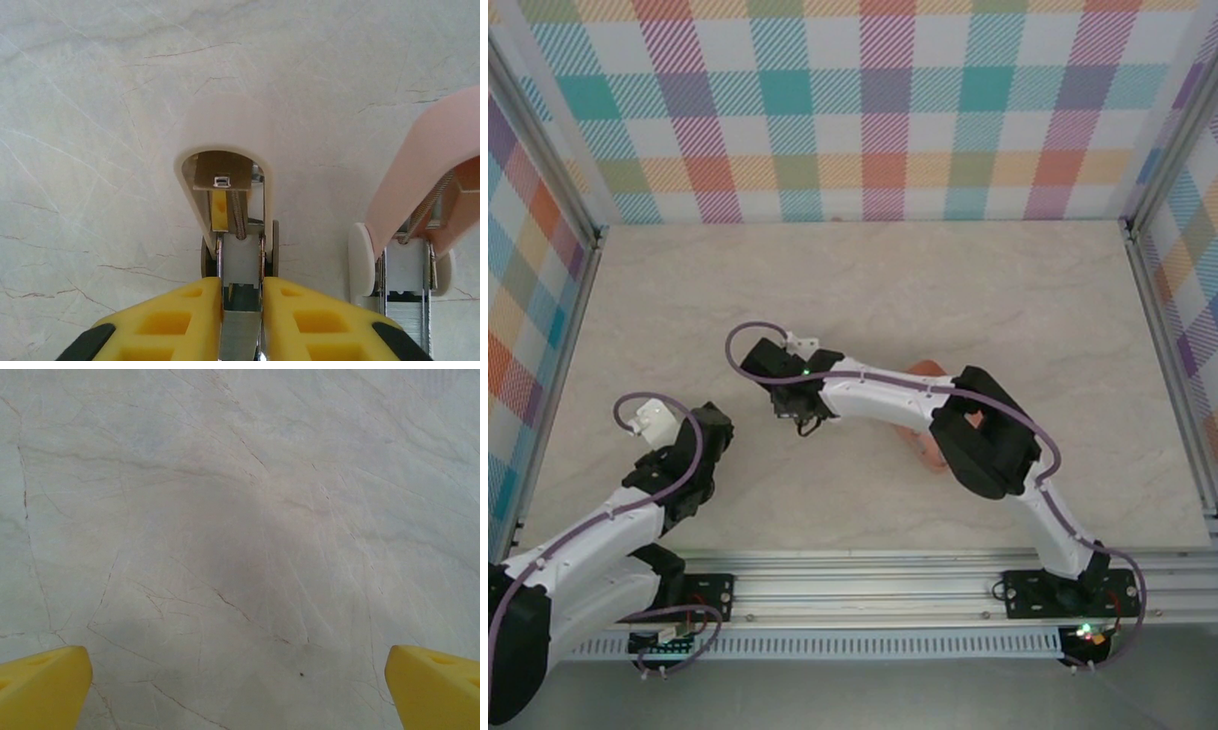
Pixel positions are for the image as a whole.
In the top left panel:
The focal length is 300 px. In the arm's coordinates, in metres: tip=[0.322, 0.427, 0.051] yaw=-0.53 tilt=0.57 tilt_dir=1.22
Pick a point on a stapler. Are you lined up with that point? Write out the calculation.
Stapler: at (225, 124)
Spot straight below the gripper: (245, 283)
Error right in the image ≈ 0.002 m
Error up in the image ≈ 0.043 m
Image right, in the arm's axes = (cos(yaw), sin(yaw)) = (cos(-0.53), sin(-0.53)) = (0.863, -0.506)
Image up, in the arm's axes = (-sin(yaw), cos(yaw)) = (0.506, 0.863)
Move = error right * image right + error up * image up = 0.002 * (0.863, -0.506) + 0.043 * (0.506, 0.863) = (0.023, 0.036) m
Goal = tip + move = (0.322, 0.427) + (0.023, 0.036) = (0.345, 0.463) m
Distance to move = sqrt(0.023^2 + 0.036^2) = 0.043 m
Lined up (within 0.02 m)? 0.043 >= 0.02, so no
